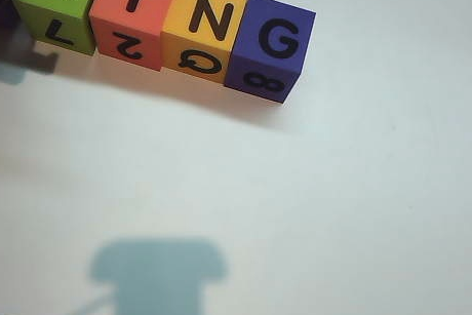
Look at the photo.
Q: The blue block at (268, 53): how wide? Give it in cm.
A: I'd put it at 4.9 cm.
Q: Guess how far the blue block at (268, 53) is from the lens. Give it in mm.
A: The depth is 329 mm.
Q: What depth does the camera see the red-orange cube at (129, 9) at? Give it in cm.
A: It's 32.7 cm away.
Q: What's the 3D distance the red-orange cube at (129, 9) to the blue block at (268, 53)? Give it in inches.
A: Estimated: 4.0 in.
